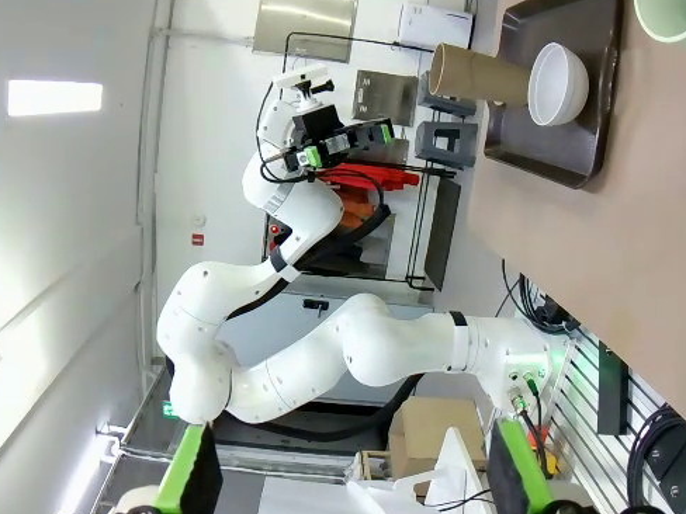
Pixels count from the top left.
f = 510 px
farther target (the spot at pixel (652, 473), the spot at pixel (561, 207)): The spot at pixel (561, 207)
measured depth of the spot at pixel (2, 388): 223 cm
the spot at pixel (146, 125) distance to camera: 426 cm
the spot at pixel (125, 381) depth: 401 cm
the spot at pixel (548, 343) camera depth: 88 cm
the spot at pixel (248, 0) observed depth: 424 cm
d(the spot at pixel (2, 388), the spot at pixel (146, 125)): 276 cm
